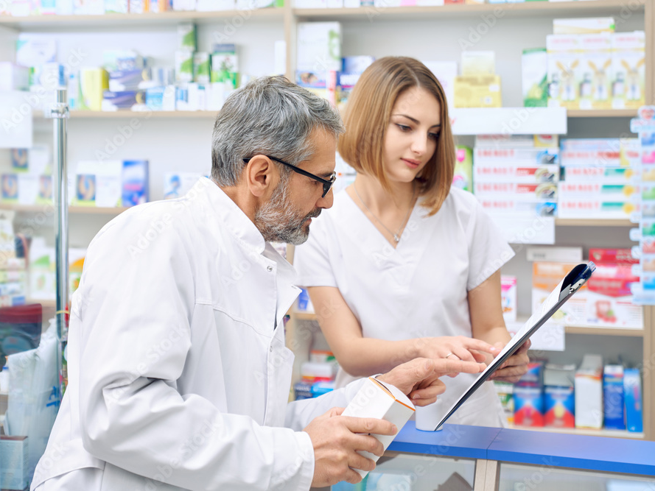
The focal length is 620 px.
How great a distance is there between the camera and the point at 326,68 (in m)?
3.08

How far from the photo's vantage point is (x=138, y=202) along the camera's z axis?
3.30 metres

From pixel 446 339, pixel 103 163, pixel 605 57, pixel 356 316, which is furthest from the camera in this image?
pixel 103 163

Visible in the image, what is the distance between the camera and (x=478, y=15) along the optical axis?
10.4 ft

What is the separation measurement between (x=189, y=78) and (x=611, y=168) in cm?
213

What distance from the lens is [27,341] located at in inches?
52.8

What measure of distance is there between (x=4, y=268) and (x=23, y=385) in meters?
0.84

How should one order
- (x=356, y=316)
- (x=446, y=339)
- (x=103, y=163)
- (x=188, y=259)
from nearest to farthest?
(x=188, y=259) → (x=446, y=339) → (x=356, y=316) → (x=103, y=163)

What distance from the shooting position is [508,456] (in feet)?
4.09

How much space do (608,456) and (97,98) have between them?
3.01m

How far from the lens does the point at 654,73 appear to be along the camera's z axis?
2.73 meters

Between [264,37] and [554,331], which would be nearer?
[554,331]

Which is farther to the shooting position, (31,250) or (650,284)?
(31,250)

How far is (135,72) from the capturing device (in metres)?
3.31

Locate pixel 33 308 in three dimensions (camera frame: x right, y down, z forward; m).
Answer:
(-0.65, 0.14, 1.37)

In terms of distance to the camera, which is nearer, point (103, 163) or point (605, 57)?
point (605, 57)

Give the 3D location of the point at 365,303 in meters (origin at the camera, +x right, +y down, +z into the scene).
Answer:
(0.11, 0.16, 1.73)

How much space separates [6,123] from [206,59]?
183 cm

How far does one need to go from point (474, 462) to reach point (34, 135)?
1.33m

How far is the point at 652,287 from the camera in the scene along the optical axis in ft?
9.21

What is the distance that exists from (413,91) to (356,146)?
21 cm

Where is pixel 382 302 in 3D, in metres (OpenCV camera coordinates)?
(0.15, 0.16, 1.72)

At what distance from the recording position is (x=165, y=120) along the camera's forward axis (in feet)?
11.8
